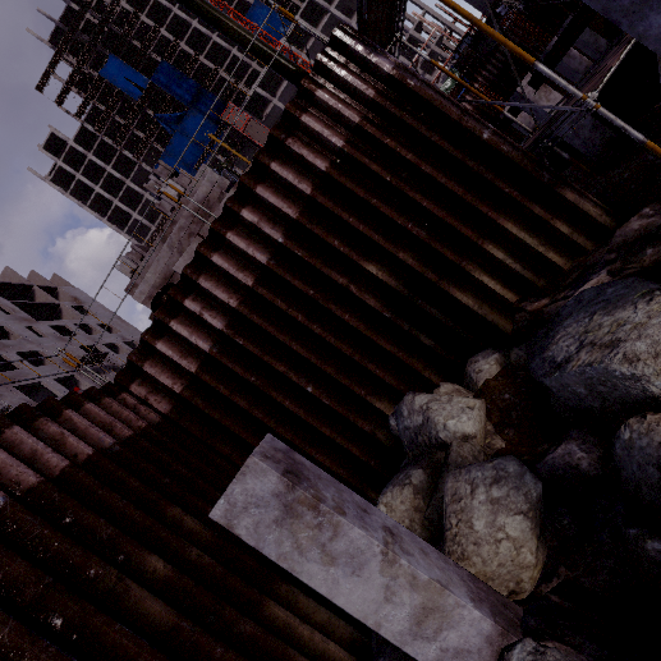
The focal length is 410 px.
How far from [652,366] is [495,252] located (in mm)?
4246

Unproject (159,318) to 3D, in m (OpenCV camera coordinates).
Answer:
(-3.27, -0.19, 7.94)

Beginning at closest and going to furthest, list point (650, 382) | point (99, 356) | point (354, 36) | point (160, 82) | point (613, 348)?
point (650, 382) < point (613, 348) < point (354, 36) < point (99, 356) < point (160, 82)

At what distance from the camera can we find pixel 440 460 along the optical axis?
529 cm

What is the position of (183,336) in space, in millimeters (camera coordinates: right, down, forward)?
(-2818, 153, 7936)

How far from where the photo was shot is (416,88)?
7.46 metres

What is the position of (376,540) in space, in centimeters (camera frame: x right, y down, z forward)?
(36, 163, 306)

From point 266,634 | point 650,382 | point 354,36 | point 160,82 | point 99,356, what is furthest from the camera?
point 160,82

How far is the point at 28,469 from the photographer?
4.92 metres

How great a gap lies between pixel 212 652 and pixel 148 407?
4966mm

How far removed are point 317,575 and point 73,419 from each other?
5074 mm

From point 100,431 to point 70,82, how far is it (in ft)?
292

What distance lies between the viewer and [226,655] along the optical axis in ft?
13.8

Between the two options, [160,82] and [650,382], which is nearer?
[650,382]

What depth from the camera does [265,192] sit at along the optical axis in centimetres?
771

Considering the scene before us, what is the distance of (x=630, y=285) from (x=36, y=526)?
7.22m

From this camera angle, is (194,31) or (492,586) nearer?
(492,586)

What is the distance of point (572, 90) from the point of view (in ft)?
19.5

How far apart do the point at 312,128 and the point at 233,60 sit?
79.4 meters

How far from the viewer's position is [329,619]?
5617 mm

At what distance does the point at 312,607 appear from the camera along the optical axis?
222 inches

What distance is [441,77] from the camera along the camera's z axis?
65.6m

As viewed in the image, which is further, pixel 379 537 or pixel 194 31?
pixel 194 31
